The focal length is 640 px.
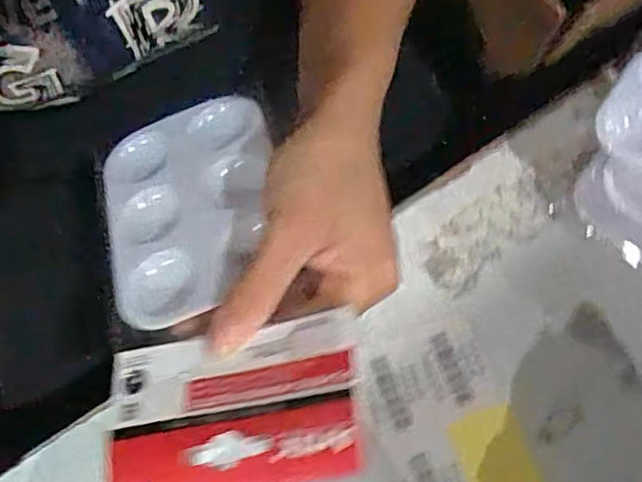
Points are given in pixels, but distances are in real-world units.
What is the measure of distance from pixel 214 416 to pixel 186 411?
0.044 ft

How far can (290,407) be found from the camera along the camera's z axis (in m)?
0.230

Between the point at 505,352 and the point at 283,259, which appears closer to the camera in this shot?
the point at 283,259

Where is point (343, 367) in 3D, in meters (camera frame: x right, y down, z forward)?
(0.008, 0.046, 0.232)

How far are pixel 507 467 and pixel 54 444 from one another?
0.867 ft

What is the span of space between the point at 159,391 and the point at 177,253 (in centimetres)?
6.3

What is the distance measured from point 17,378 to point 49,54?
0.273 metres

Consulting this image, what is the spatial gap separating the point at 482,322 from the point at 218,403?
0.688 feet

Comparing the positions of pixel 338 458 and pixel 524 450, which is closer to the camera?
pixel 338 458

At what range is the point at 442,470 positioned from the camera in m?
0.373

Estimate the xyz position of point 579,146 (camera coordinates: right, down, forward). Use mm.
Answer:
(170, -62, 430)

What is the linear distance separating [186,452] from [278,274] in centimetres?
7.5

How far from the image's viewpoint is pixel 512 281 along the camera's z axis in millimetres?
406

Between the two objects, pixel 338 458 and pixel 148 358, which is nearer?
pixel 338 458

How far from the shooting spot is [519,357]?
39.2 centimetres

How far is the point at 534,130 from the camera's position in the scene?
442 mm

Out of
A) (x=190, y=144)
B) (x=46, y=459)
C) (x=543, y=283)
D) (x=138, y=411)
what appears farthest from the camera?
(x=543, y=283)

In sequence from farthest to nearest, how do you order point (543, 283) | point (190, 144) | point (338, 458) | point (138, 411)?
point (543, 283), point (190, 144), point (138, 411), point (338, 458)

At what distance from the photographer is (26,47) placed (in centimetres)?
28.2

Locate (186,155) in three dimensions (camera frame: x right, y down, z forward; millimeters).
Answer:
(-67, -42, 318)

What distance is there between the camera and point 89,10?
0.287m

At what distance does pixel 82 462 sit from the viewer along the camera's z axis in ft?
1.207

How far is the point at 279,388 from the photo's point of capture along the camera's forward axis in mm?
237
